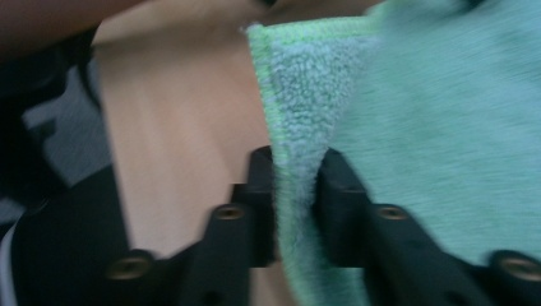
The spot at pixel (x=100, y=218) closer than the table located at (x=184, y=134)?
no
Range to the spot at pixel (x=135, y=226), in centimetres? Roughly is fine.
I'd estimate 14 centimetres.
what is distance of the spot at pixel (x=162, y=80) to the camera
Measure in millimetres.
It's 201 millimetres away.
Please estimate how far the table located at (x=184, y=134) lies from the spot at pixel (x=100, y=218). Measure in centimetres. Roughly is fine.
About 15 centimetres, straight-line.
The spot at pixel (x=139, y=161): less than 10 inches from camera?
yes
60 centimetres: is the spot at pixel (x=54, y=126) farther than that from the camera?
yes
